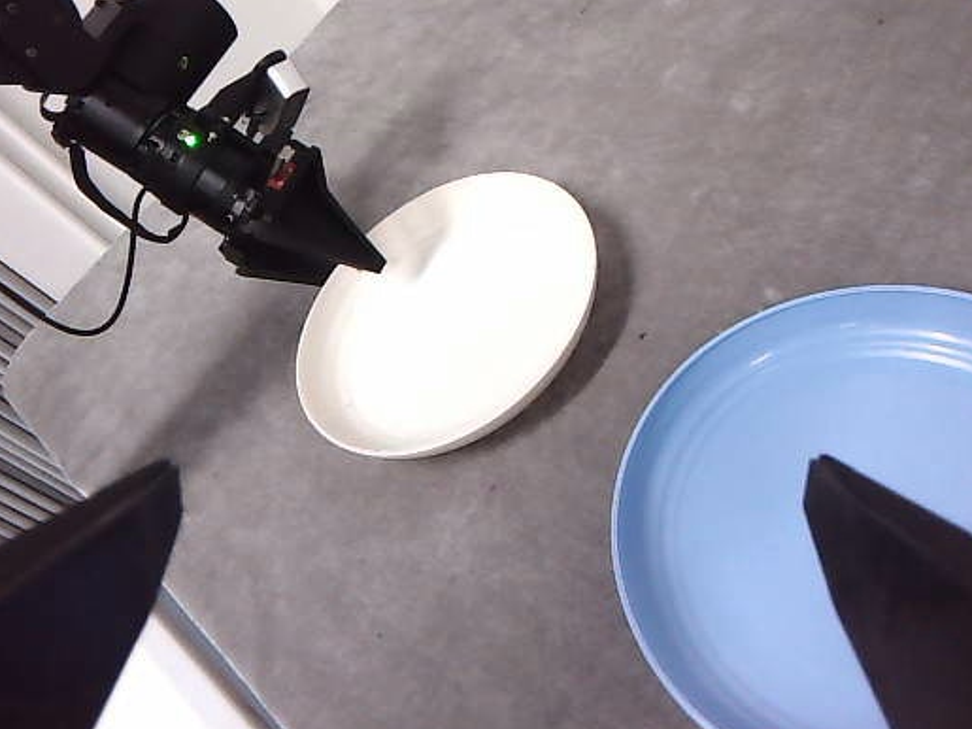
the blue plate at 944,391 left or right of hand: right
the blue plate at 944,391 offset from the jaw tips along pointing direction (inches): 7.9
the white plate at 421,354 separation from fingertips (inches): 15.0
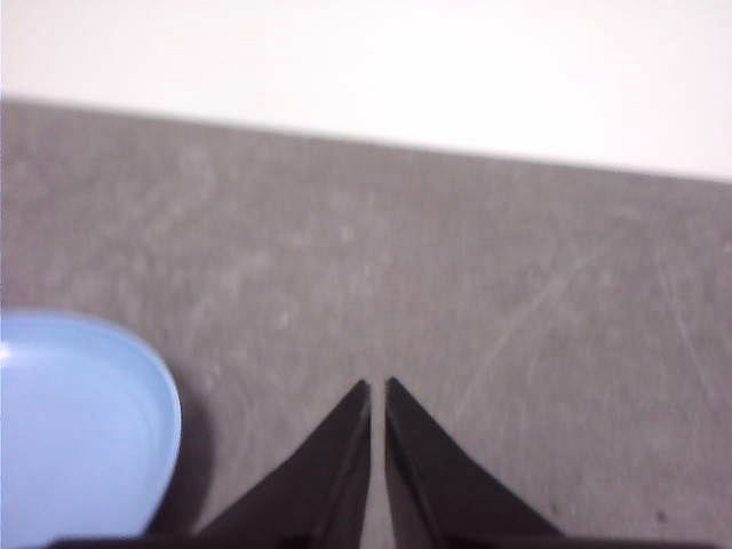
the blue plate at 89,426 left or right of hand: left
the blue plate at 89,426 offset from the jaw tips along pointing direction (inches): 4.3
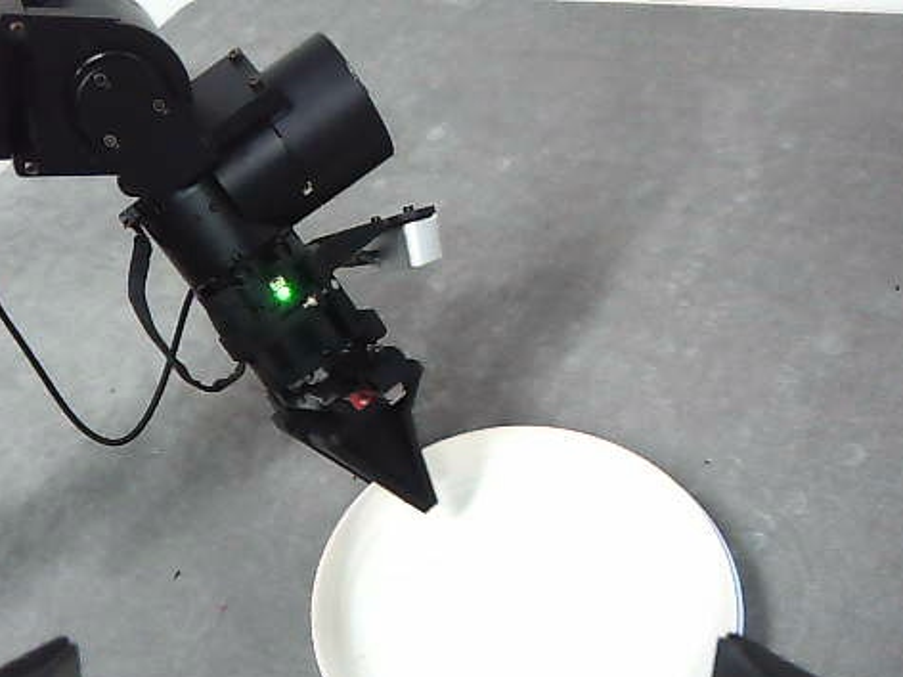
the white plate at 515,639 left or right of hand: right
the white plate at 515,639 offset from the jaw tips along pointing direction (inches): 10.6
